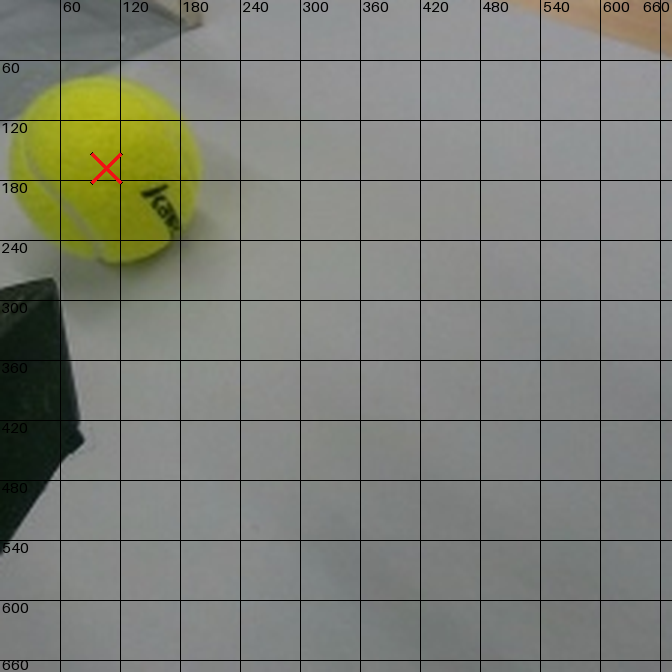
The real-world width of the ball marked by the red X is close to 64mm.
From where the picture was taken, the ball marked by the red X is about 211mm away.
